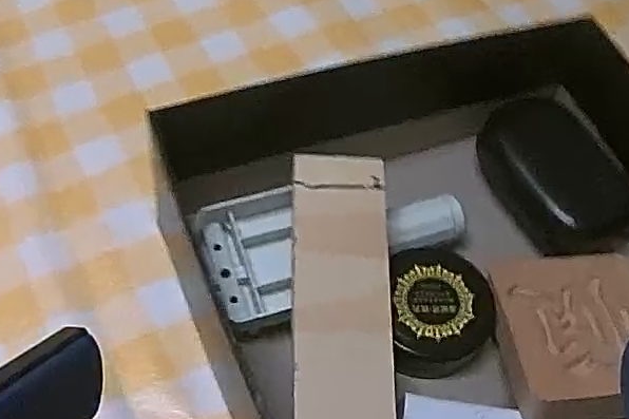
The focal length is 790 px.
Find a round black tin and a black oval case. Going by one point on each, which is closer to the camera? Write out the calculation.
Round black tin: pixel (438, 302), depth: about 28.9 cm
Black oval case: pixel (553, 188), depth: about 31.9 cm
Depths: 28.9 < 31.9
Answer: round black tin
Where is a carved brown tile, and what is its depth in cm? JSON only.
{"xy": [584, 328], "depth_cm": 27.9}
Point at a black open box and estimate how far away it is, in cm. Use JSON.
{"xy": [365, 78], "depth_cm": 30.3}
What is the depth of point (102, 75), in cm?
36.3
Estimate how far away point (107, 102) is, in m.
0.353
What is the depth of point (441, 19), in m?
0.419
